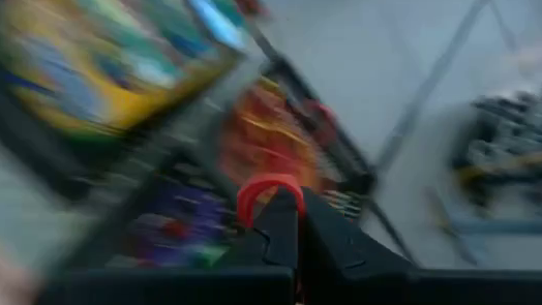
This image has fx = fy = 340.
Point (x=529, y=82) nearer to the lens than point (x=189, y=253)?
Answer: No.
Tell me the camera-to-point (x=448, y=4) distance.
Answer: 10.2 ft.
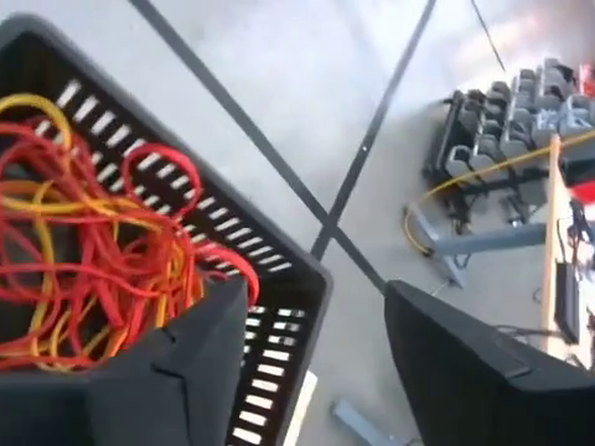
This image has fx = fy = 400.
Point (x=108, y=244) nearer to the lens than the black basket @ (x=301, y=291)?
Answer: Yes.
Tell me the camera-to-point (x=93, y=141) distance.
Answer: 0.5 ft.
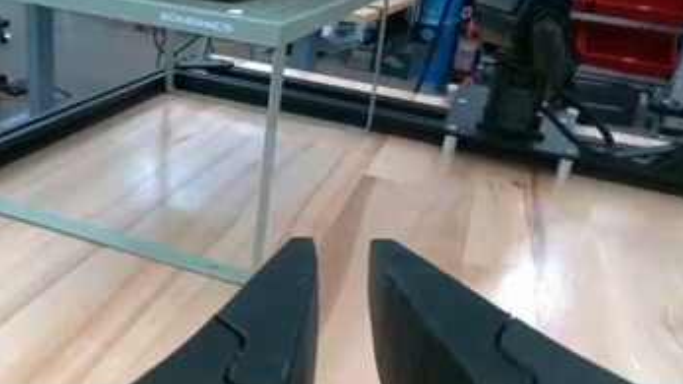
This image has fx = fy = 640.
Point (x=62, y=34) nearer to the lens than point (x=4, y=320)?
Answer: No.
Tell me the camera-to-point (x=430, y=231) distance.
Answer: 1.5 ft.
